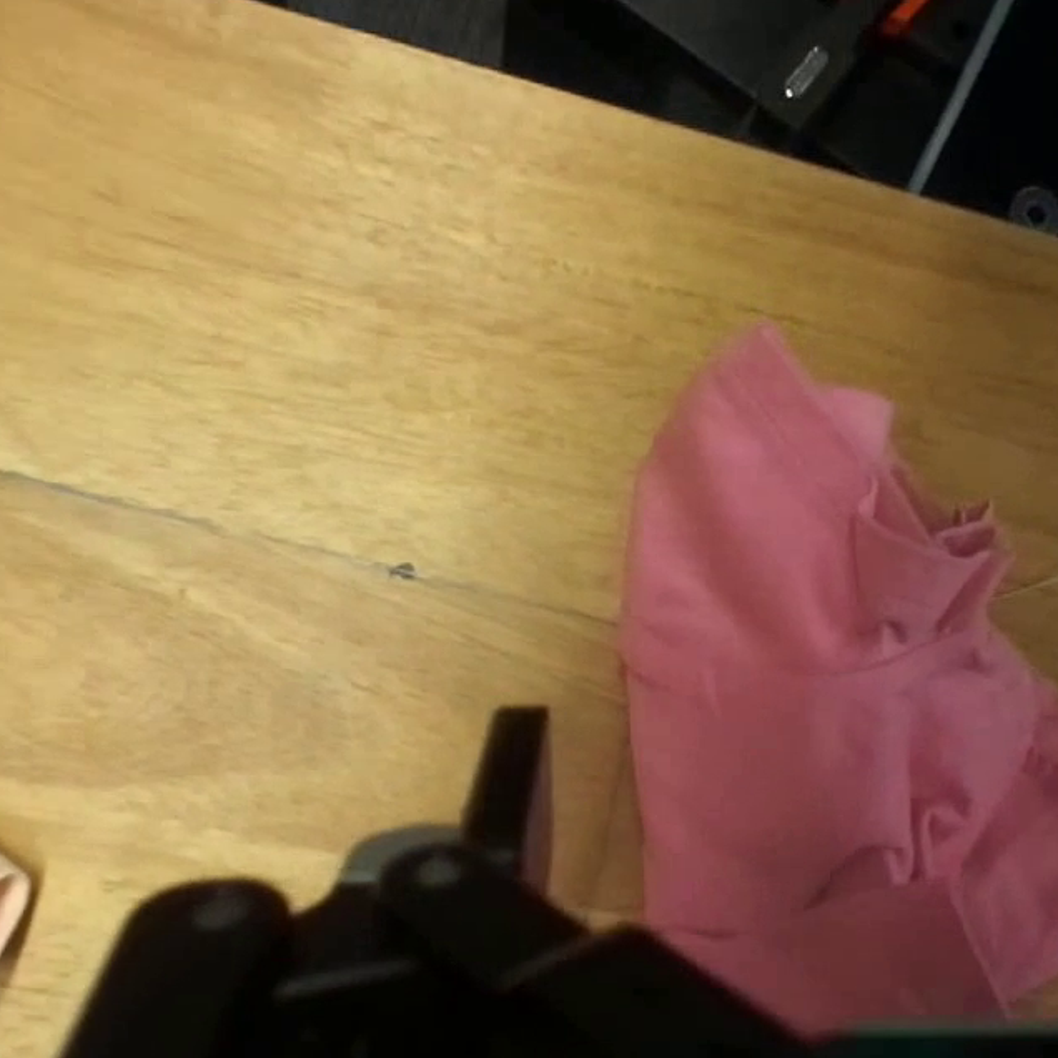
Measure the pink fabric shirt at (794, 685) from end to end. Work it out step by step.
Real size ≈ 17.0 cm
Edges: (645, 465), (1009, 1000)
Size in pixels = sqrt((1009 - 645)^2 + (1000 - 465)^2) = 647 px
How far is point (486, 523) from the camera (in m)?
0.328
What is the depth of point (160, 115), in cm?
32.8
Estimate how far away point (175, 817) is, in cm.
30.8
